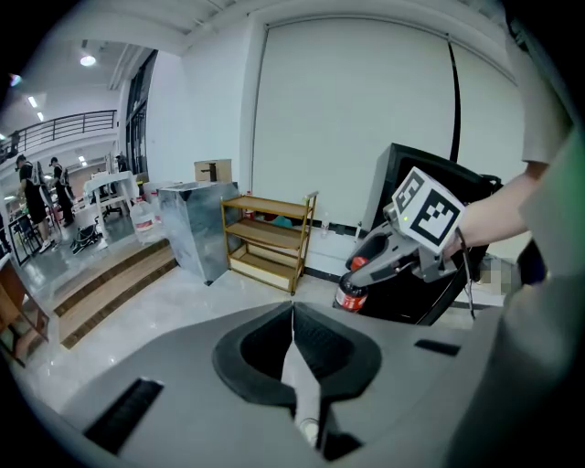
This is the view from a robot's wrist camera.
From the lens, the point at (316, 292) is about 1158 millimeters away.
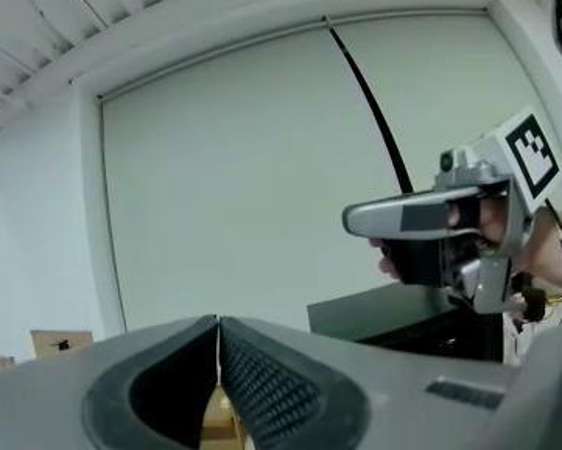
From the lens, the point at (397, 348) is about 498 millimeters away.
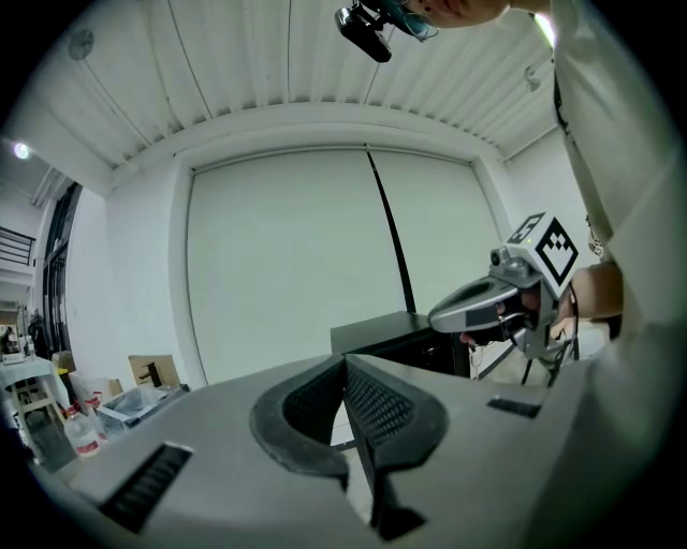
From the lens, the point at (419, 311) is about 1381 millimeters away.
